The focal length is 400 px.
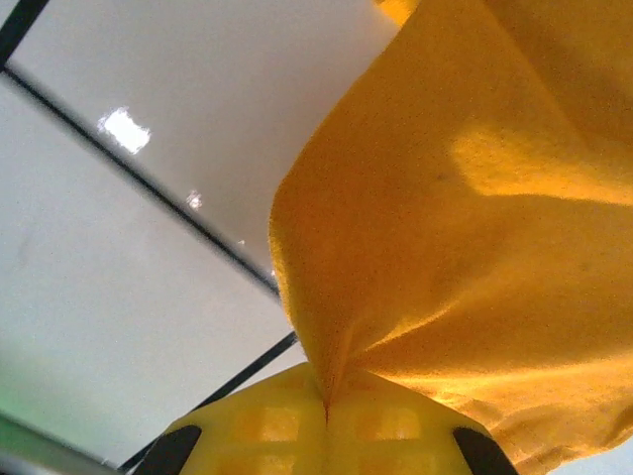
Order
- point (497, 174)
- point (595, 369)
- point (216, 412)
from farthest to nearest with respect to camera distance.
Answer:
point (595, 369) > point (497, 174) > point (216, 412)

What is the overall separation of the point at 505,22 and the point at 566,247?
2.25 inches

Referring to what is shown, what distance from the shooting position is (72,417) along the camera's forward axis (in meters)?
0.14

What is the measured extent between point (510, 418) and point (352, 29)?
0.13 metres

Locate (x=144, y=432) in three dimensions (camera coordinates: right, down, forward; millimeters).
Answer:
(-61, 69, 140)

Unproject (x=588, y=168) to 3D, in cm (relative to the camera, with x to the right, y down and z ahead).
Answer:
(6.3, -1.6, 9.1)

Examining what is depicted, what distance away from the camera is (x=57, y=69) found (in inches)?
3.39

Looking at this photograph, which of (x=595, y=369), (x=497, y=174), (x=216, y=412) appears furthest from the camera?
(x=595, y=369)

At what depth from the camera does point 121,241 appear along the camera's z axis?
0.347 ft

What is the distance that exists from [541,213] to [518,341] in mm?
38

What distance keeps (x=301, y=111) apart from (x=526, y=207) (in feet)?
0.20

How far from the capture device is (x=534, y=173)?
0.09 metres

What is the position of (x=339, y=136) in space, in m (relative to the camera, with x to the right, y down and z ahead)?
(0.005, -0.023, 0.091)

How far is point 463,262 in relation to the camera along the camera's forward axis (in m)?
0.10

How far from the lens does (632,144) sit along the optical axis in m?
0.09

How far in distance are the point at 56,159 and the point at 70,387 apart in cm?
7.8

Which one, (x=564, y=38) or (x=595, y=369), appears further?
(x=595, y=369)

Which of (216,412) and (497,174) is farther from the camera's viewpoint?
(497,174)

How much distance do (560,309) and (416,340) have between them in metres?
0.04

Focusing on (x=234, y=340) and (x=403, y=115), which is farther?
(x=234, y=340)

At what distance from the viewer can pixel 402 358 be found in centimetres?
10.8

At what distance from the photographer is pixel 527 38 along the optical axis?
8.3cm

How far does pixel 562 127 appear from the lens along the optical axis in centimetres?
8.7
